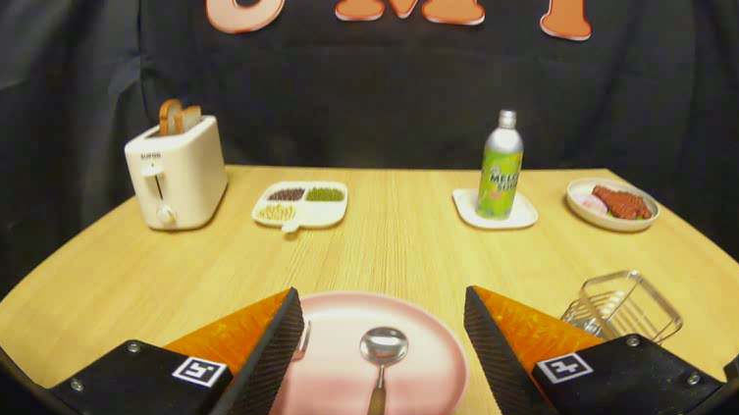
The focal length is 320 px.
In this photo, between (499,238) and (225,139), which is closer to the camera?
(499,238)

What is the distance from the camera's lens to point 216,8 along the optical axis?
0.615 metres

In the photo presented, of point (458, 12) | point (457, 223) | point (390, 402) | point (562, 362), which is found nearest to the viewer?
point (562, 362)

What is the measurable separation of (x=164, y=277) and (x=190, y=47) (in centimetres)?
72.1

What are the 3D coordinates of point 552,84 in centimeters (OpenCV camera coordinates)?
(44.4, -32.6, 63.3)

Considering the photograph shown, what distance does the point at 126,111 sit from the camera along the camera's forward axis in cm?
71.3

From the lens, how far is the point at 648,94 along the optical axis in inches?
23.31

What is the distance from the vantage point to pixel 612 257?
0.364m

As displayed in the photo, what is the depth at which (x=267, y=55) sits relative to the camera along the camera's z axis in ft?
2.226

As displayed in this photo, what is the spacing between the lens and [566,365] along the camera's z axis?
68mm

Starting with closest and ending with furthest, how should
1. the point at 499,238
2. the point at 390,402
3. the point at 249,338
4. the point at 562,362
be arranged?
the point at 562,362
the point at 249,338
the point at 390,402
the point at 499,238

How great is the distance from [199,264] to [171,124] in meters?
0.263

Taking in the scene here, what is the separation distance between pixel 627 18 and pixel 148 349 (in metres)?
1.062

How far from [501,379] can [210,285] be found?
355mm

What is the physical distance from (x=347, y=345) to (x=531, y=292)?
21.5 centimetres

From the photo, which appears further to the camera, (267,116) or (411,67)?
(267,116)

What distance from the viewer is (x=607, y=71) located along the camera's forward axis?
58.6cm

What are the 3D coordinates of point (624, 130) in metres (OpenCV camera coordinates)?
(0.712, -0.213, 0.665)

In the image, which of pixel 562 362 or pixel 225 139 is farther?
pixel 225 139

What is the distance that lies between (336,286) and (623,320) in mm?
335

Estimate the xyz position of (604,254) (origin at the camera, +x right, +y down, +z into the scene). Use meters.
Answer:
(0.335, 0.094, 0.373)

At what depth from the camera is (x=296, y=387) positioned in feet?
0.748

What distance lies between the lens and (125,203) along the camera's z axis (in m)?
0.516
